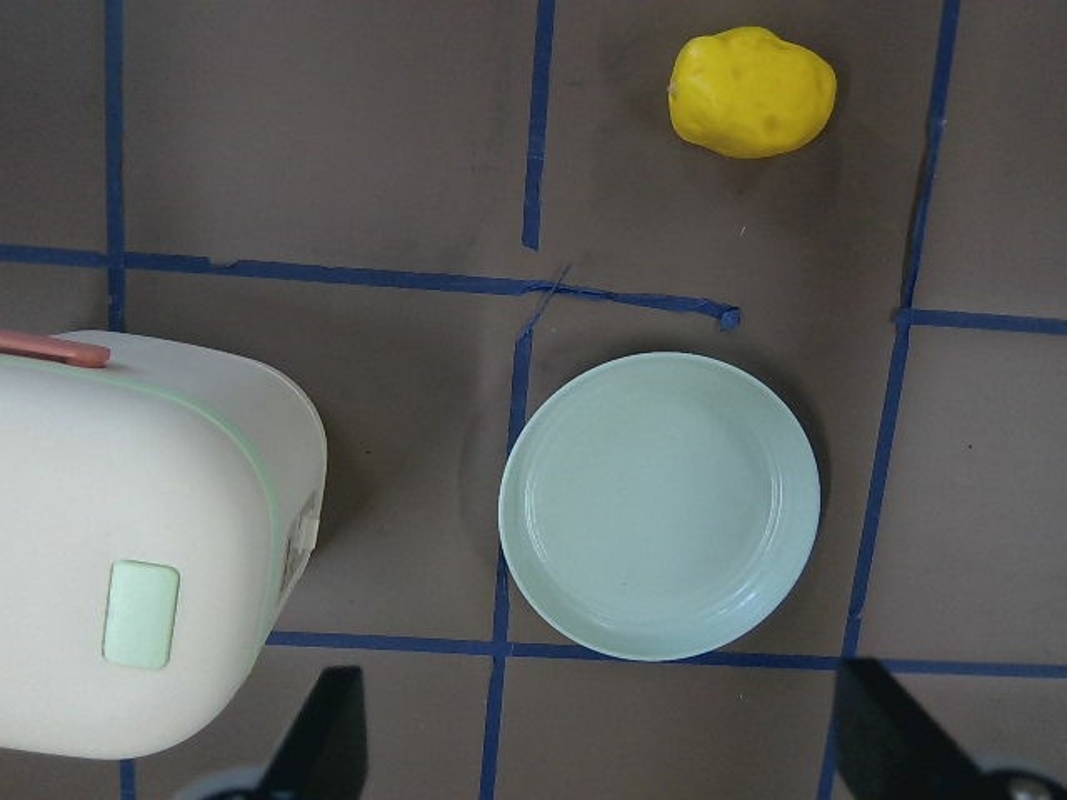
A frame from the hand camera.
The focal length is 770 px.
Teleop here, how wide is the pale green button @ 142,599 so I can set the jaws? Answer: roughly 26 mm
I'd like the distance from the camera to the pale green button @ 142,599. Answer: roughly 305 mm
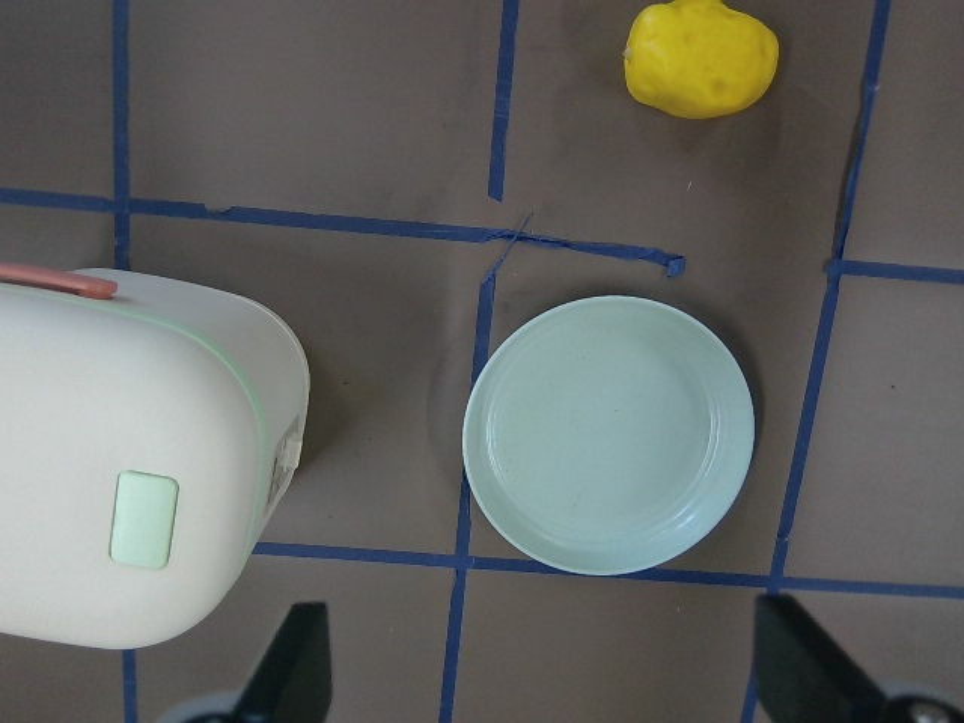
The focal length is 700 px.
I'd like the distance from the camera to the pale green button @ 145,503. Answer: roughly 308 mm
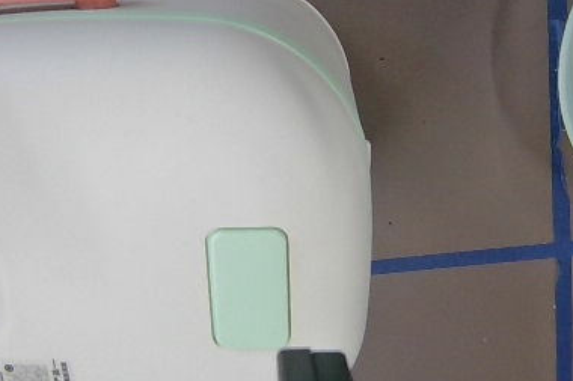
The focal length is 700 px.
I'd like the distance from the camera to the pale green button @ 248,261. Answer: roughly 220 mm
